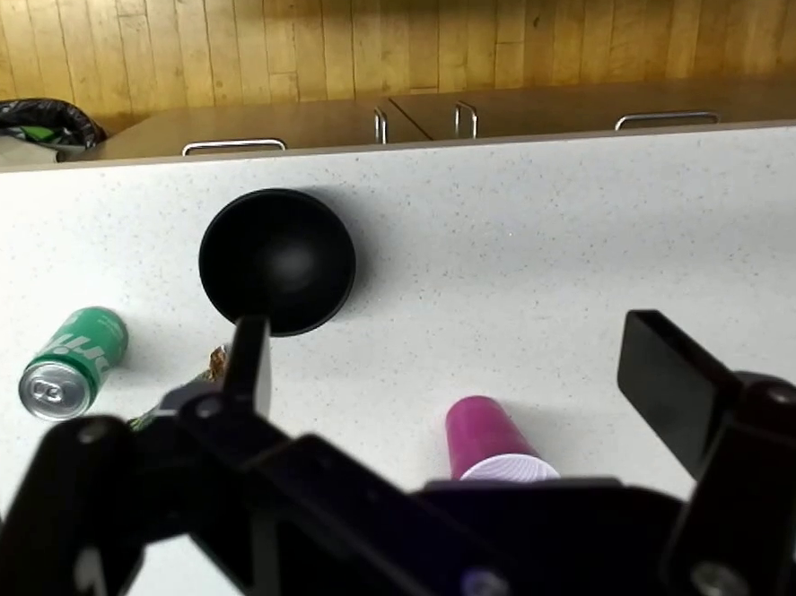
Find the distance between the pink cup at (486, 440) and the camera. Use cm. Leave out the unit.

55.7

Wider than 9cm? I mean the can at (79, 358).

No.

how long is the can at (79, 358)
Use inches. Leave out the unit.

4.3

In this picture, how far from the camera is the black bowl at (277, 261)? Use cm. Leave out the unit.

56.4

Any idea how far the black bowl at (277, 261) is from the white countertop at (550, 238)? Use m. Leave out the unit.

0.237

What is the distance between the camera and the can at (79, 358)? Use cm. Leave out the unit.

51.2

